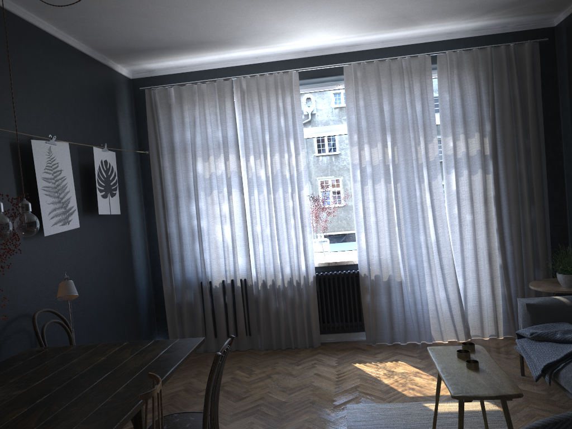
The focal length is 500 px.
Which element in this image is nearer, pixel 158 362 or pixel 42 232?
pixel 158 362

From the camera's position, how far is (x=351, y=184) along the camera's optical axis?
4916mm

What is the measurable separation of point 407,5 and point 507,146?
1.66m

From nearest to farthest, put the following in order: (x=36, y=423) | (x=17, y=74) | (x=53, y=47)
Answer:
(x=36, y=423) < (x=17, y=74) < (x=53, y=47)

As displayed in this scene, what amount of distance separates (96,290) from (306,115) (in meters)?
2.74

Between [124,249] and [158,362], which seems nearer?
[158,362]

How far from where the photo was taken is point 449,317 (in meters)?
4.83

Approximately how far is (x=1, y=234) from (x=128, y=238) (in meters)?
2.86

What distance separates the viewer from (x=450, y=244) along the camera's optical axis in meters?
4.80

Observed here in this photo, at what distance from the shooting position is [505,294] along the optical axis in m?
4.78

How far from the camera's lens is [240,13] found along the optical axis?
391 centimetres

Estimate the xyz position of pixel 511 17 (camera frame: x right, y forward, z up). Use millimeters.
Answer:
(2085, 4570, 1890)

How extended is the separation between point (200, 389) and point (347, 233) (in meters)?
2.22

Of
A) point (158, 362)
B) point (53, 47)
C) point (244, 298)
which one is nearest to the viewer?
point (158, 362)

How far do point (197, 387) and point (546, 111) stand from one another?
416cm

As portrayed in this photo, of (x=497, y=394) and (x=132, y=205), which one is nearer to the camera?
(x=497, y=394)

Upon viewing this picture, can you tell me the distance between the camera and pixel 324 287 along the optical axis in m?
5.13

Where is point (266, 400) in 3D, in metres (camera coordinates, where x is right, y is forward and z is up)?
(-0.15, 3.77, -1.35)

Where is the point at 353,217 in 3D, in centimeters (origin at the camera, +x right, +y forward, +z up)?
(73, 530, 6)

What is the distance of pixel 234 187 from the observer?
5.07m

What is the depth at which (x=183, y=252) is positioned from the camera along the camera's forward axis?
5162 millimetres

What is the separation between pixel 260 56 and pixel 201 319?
9.12 ft

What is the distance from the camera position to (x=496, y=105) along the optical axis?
4707 millimetres
